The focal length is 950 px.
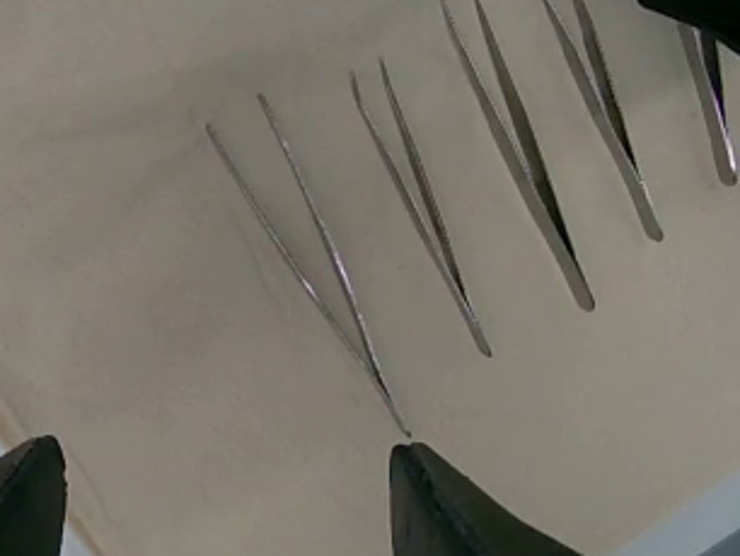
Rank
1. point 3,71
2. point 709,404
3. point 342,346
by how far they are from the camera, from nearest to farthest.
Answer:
1. point 3,71
2. point 342,346
3. point 709,404

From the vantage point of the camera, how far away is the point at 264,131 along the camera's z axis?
332 millimetres

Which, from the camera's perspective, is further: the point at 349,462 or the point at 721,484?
the point at 721,484

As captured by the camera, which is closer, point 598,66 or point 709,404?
point 598,66

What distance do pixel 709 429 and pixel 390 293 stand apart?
0.529ft

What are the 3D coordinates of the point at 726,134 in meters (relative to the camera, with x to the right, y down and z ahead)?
(0.137, -0.055, 0.391)

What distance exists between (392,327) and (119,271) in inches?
4.12

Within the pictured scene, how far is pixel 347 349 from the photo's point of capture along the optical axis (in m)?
0.36

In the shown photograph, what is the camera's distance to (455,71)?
350 mm

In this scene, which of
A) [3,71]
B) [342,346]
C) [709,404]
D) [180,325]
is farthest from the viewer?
[709,404]

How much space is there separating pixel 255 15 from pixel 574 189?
13.8cm

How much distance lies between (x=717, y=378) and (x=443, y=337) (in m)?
0.13

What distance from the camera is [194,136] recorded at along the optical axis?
324mm

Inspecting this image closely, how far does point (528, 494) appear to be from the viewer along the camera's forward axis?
15.66 inches

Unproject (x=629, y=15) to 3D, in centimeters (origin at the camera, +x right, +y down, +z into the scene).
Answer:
(9.4, -9.5, 36.7)

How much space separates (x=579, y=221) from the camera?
0.38 metres

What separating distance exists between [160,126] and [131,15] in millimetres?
37

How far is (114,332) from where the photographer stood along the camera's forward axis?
328 mm

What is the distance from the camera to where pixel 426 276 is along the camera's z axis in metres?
0.36

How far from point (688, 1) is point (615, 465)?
0.648 feet

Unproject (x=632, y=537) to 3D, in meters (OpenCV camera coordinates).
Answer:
(0.113, 0.113, 0.420)

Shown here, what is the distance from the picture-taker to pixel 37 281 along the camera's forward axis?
0.32 m
